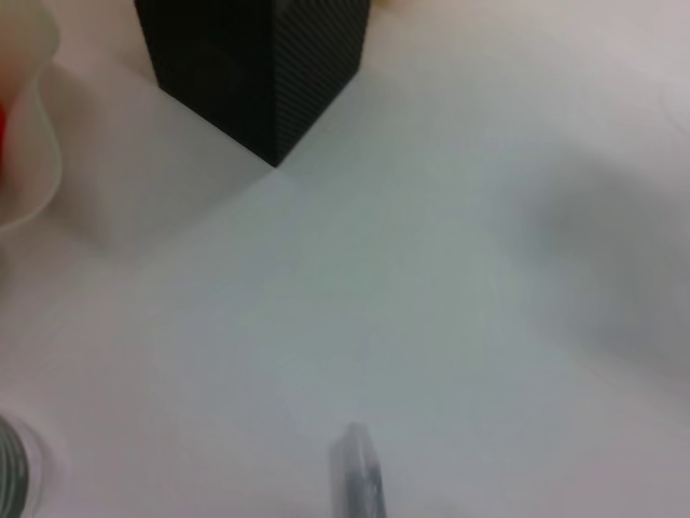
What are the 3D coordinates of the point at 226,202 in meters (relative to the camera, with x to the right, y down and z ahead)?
(-0.050, -0.027, 0.298)

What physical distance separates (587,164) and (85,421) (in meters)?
0.253

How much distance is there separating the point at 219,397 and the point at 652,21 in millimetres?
298

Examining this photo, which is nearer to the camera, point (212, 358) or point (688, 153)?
point (212, 358)

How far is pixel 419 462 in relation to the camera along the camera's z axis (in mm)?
265

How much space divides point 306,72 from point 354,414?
5.50 inches

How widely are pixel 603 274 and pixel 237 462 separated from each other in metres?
0.181

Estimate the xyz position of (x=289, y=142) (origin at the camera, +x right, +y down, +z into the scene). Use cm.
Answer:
(-2.2, -5.4, 29.6)

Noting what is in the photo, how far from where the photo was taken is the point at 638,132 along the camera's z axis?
13.00 inches

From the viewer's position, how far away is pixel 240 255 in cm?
29.0

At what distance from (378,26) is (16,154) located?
0.184 metres

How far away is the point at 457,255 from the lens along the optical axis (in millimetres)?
299

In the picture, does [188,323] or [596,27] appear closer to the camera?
[188,323]

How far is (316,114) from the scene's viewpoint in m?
0.306

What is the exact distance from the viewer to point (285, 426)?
0.266 metres

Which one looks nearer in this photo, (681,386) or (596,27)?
(681,386)

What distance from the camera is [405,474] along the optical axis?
26.3 centimetres

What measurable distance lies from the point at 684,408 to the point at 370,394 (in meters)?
0.135

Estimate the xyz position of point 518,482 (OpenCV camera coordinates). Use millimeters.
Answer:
(72, 89, 266)

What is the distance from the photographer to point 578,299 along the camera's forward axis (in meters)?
0.296

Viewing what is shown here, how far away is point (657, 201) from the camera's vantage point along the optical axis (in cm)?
31.8
